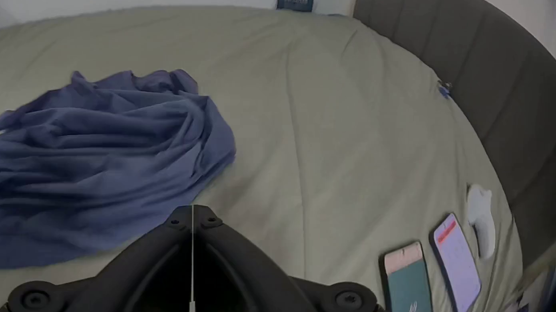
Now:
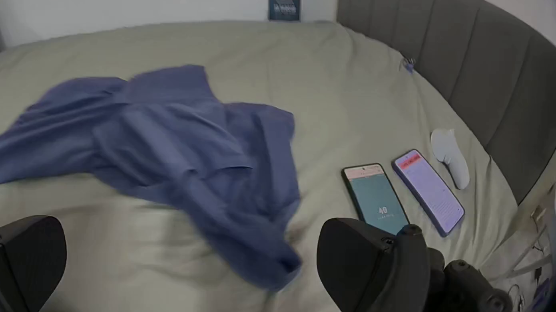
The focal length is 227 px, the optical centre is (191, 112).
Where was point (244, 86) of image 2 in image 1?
[261, 113]
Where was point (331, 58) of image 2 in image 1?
[362, 71]
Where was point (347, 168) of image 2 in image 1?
[387, 254]
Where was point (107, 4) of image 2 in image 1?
out of view
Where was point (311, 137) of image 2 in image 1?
[349, 204]
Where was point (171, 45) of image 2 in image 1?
[162, 38]
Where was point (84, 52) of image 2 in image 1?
[58, 43]
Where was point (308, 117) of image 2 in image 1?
[345, 171]
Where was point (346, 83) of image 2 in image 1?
[384, 113]
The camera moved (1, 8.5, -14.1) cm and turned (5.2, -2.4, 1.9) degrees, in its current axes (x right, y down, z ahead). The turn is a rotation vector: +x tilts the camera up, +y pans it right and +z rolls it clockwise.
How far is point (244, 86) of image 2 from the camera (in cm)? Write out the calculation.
In image 1: (261, 113)
Lens distortion: small
With the camera's turn undone = (261, 113) rotated by (-5.2, 2.4, -1.9) degrees = (272, 131)
Parallax in y = 131 - 86 = 45 px
Pixels from centre = 131 - 112 = 19 px
Depth = (focal length * move down - pixels from centre * move ahead) / parallax = (227 * 8.5 - 19 * (-14.1)) / 45 = (1929.5 - (-267.9)) / 45 = 2197.4 / 45 = 48.8 cm
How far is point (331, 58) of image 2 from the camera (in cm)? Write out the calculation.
In image 1: (362, 71)
Lens distortion: too large to triangulate
Depth by eye: about 55.7 cm
